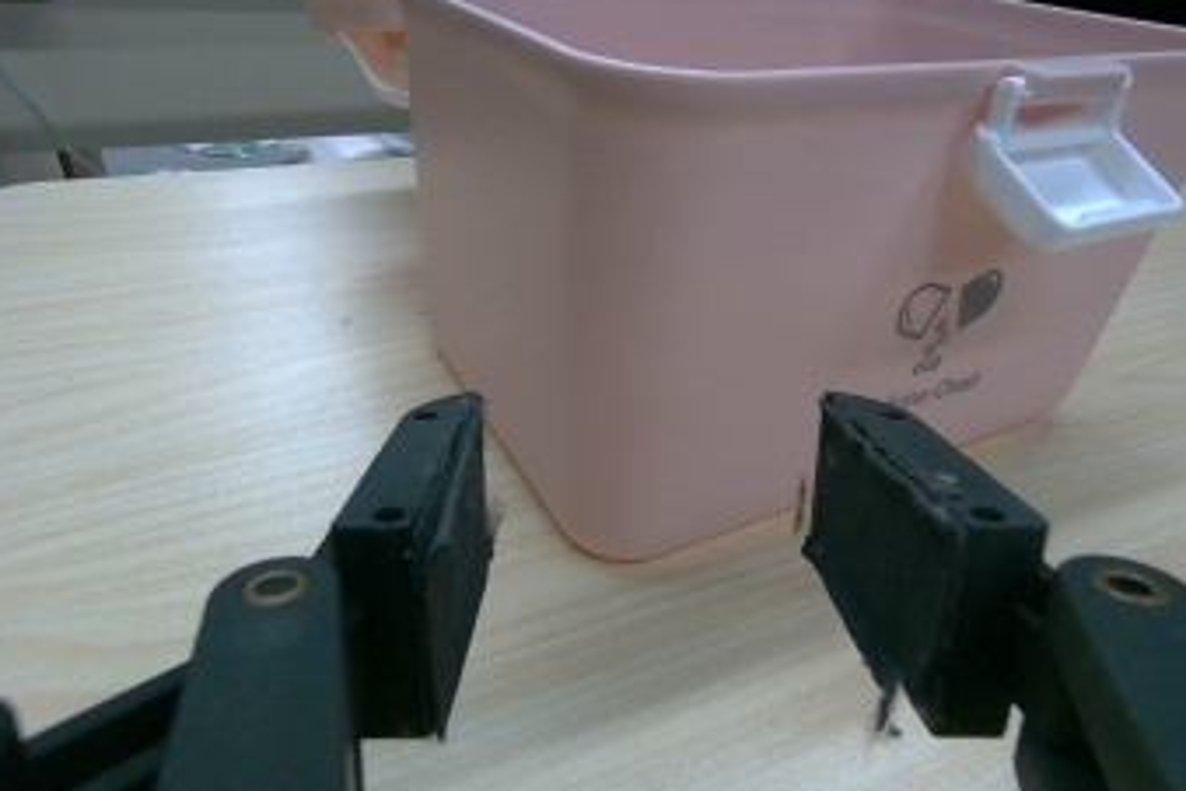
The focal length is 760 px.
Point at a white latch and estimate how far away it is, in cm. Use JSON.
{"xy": [1068, 159], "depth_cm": 16.7}
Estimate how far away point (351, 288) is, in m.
0.335
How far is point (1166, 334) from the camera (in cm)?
34.2
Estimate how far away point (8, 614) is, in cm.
18.7
